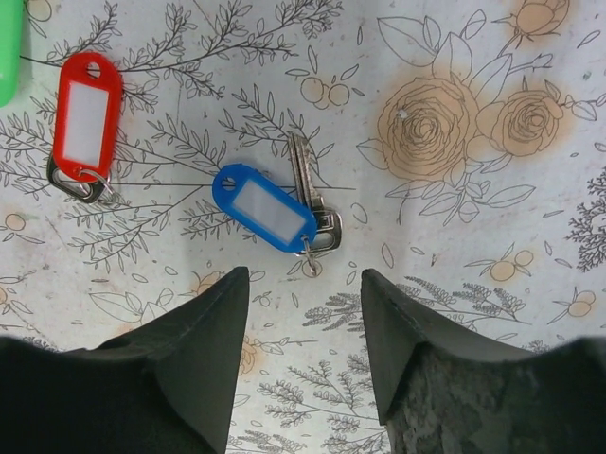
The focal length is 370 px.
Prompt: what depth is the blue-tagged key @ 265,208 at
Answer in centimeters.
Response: Its depth is about 15.7 cm.

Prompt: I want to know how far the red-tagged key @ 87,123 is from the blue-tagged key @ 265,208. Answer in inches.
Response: roughly 3.0 in

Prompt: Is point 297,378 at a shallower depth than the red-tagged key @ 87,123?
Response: no

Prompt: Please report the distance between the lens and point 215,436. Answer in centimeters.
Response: 9.9 cm, roughly.

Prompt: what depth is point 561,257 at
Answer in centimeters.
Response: It's roughly 16.9 cm from the lens.

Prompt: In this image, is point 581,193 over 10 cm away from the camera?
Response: yes

